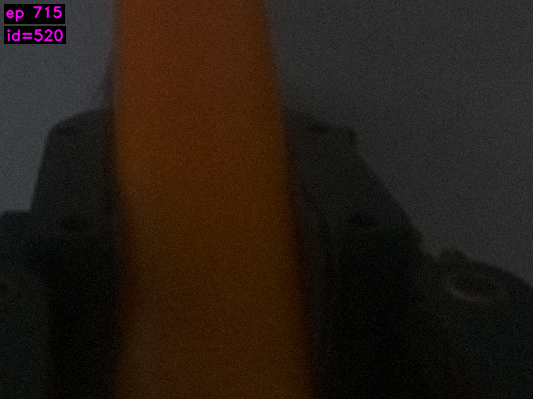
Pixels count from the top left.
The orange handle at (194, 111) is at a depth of 8.1 centimetres.
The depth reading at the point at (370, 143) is 15.3 centimetres.
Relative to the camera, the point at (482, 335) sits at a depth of 6.8 centimetres.
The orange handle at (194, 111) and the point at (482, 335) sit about 3.5 centimetres from each other.
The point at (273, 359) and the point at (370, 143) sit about 8.1 centimetres from each other.
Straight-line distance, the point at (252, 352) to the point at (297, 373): 0.5 centimetres.
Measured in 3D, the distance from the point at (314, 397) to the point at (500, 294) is 2.1 centimetres.
